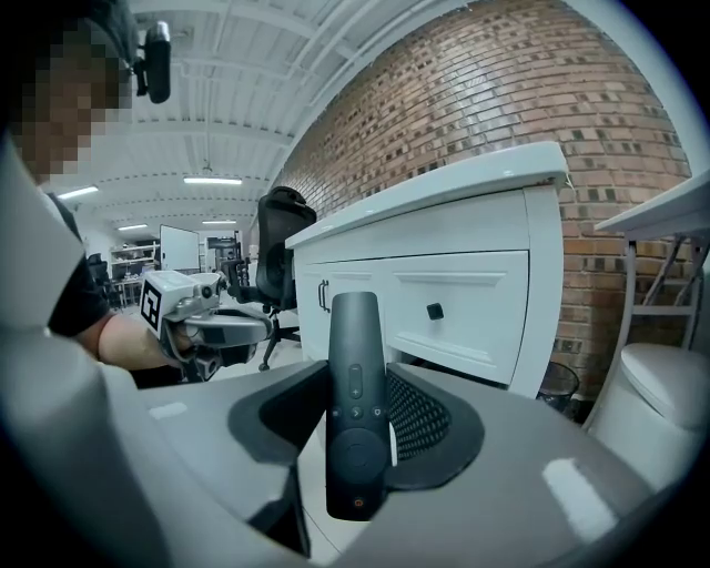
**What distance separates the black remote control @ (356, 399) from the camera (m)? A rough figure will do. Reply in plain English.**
The z-distance from the camera to the black remote control @ (356, 399) is 0.09 m.

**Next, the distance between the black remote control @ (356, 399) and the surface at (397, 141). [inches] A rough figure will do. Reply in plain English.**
Straight-line distance, the black remote control @ (356, 399) to the surface at (397, 141): 46 in.

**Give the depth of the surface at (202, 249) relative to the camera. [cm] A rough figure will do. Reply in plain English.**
The z-distance from the camera to the surface at (202, 249) is 387 cm.

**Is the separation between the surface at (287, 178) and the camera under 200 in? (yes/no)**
yes

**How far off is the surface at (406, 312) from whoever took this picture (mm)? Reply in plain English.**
The distance from the camera to the surface at (406, 312) is 360 mm.

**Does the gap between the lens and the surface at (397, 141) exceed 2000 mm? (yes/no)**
no

